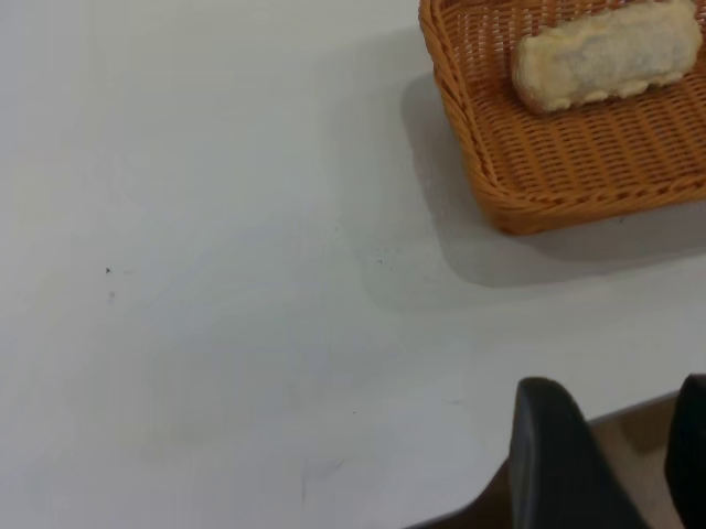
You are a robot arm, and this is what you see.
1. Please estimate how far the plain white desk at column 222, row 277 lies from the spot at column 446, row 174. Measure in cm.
around 18.6cm
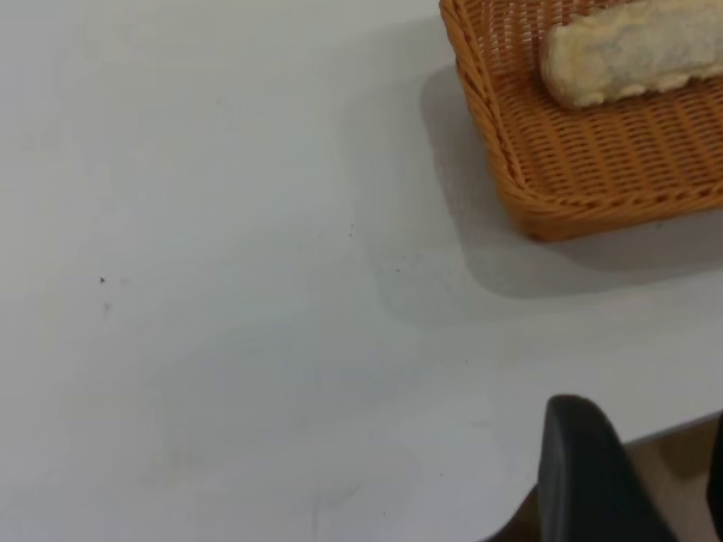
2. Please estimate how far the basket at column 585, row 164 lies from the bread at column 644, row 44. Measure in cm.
around 8.7cm
